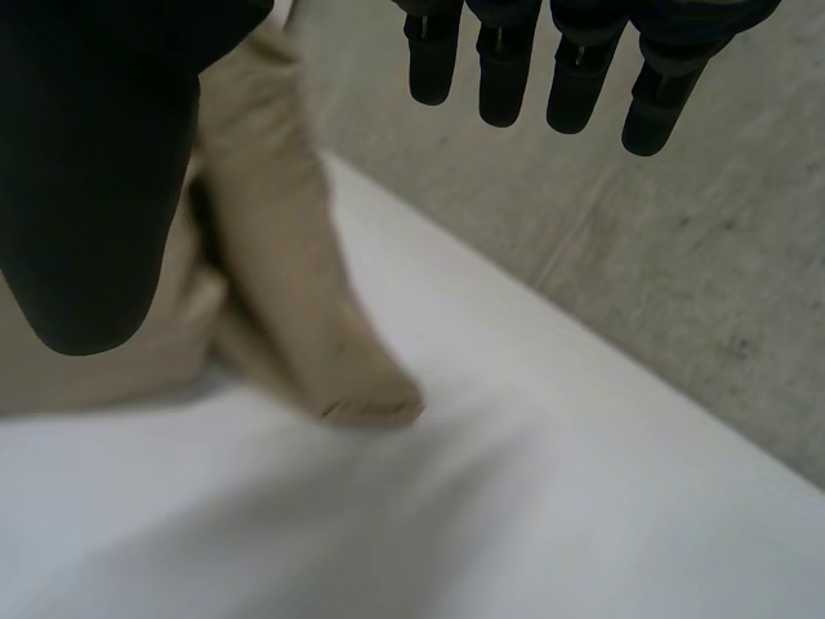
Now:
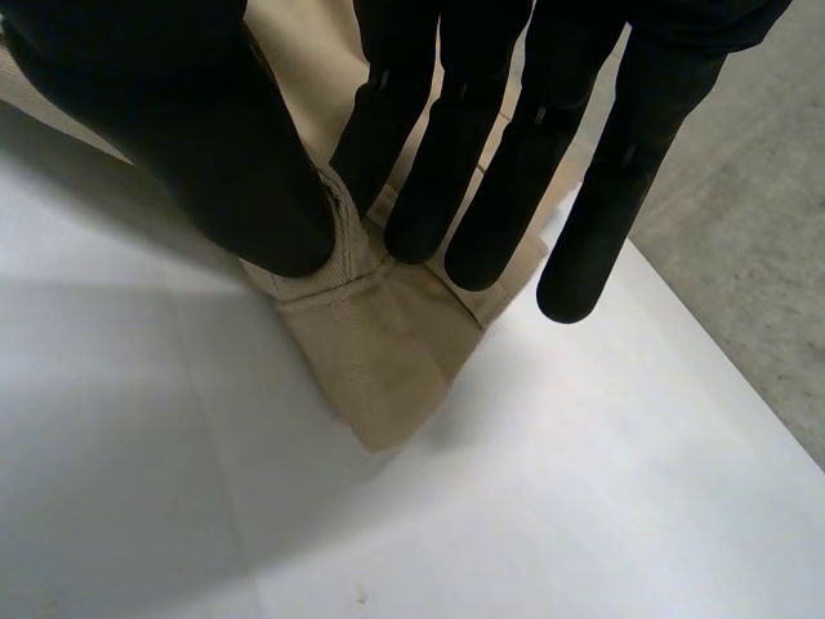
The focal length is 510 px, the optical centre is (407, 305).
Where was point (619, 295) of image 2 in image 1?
[543, 375]
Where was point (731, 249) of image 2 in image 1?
[625, 280]
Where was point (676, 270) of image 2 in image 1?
[586, 310]
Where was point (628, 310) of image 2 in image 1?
[556, 388]
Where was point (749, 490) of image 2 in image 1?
[716, 537]
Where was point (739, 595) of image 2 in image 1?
out of view
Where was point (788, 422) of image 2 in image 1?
[728, 419]
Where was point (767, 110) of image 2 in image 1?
[609, 155]
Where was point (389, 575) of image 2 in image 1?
out of view
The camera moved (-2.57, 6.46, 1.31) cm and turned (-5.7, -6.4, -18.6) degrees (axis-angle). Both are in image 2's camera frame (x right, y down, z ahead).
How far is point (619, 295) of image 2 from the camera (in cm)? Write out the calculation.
In image 1: (543, 375)
Lens distortion: small
Corrected for the turn = (543, 375) rotated by (5.7, 6.4, 18.6) degrees = (581, 376)
Disparity in y = 376 - 295 = 81 px
Pixels from centre = 376 - 305 = 71 px
Depth = (focal length × move down - pixels from centre × move ahead) / disparity = (510 × 6.46 - 71 × 1.31) / 81 = (3294.6 - 93.01) / 81 = 3201.59 / 81 = 39.5 cm
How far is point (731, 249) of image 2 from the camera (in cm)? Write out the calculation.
In image 1: (625, 280)
Lens distortion: small
Corrected for the turn = (625, 280) rotated by (5.7, 6.4, 18.6) degrees = (701, 312)
Disparity in y = 312 - 249 = 63 px
Pixels from centre = 312 - 305 = 7 px
Depth = (focal length × move down - pixels from centre × move ahead) / disparity = (510 × 6.46 - 7 × 1.31) / 63 = (3294.6 - 9.17) / 63 = 3285.43 / 63 = 52.1 cm
